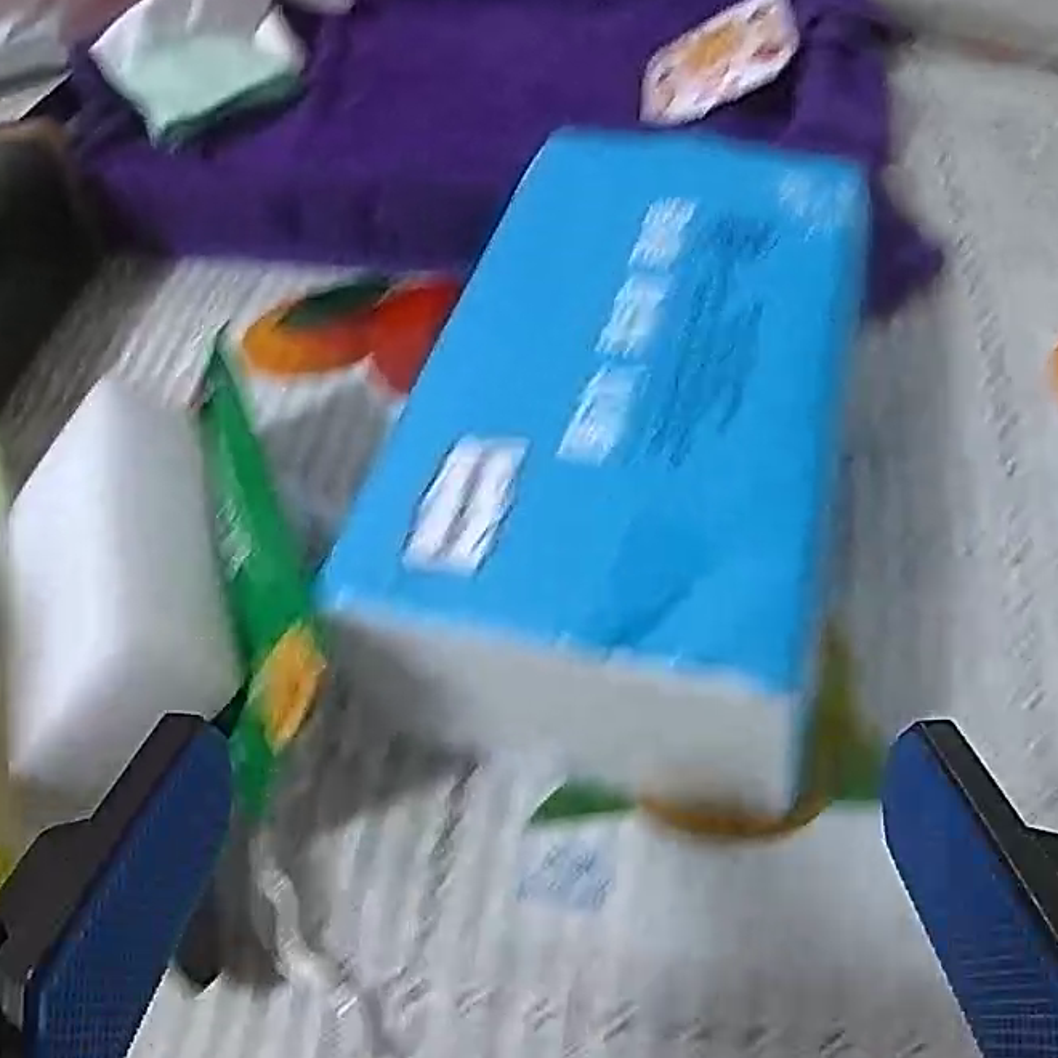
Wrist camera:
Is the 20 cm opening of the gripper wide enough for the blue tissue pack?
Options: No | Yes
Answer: Yes
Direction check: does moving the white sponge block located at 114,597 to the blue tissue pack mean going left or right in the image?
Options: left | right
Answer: right
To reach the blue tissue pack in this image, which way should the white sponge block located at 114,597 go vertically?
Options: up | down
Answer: up
